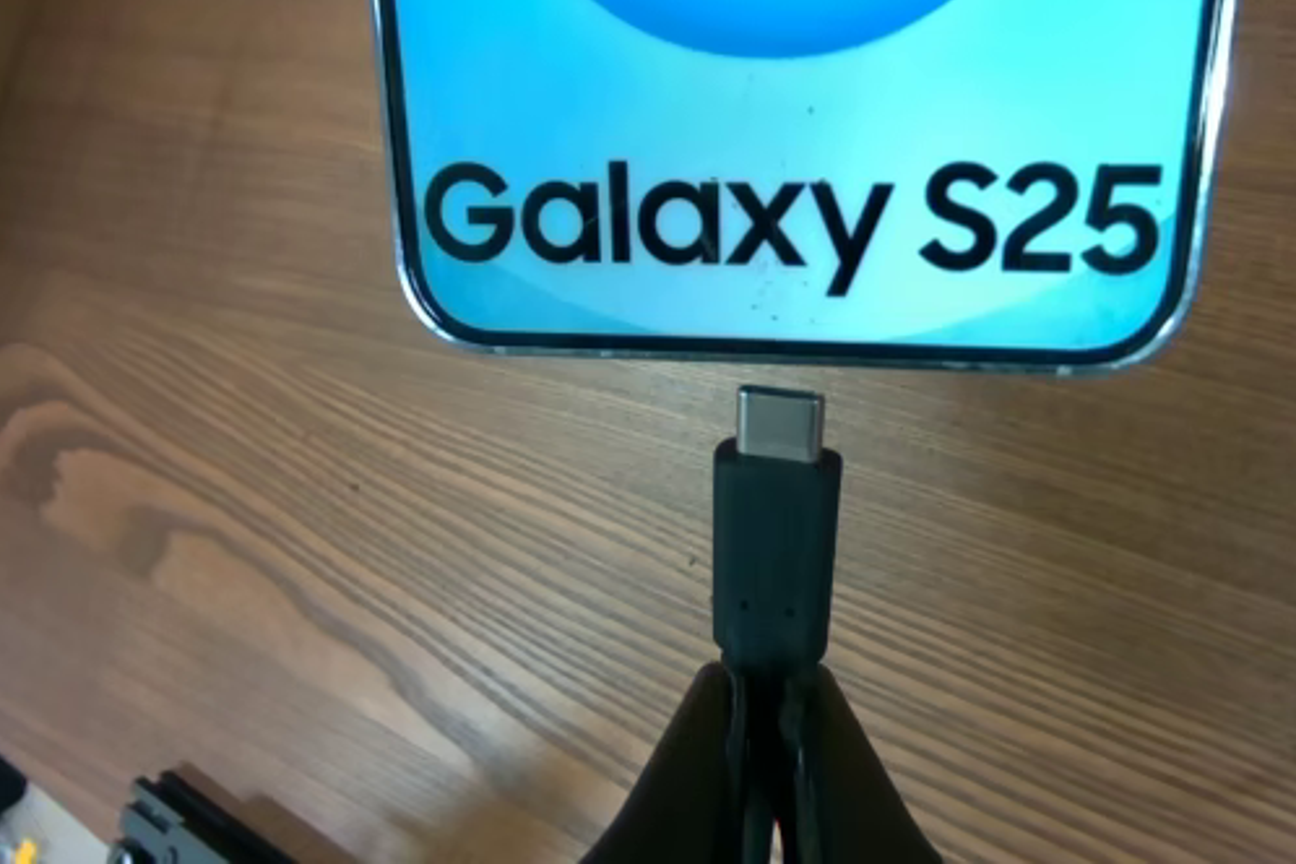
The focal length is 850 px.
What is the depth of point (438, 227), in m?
0.075
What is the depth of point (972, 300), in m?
0.072
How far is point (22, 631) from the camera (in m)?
0.530
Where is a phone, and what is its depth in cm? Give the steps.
Location: (779, 144)
Opposite edges: (389, 149), (1214, 149)
Apparent size = 1214 - 389 = 825 px
True size ~ 6.9 cm
Distance from the camera = focal length * true size / apparent size = 850 * 6.9 / 825 = 7.1 cm
